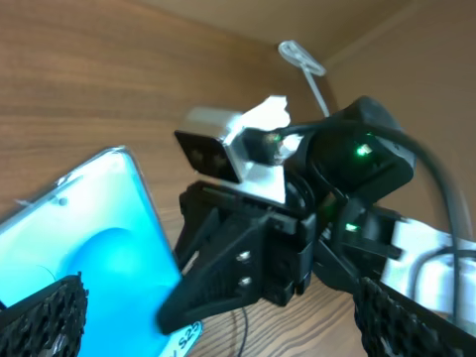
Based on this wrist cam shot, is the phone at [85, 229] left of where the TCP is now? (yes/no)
yes

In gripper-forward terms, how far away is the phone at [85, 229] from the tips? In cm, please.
3.4

